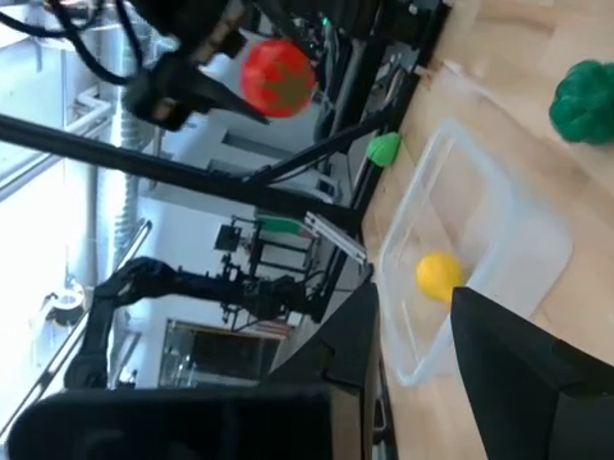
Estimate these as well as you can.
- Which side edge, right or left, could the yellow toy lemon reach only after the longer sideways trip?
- left
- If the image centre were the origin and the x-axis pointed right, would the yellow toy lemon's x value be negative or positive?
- positive
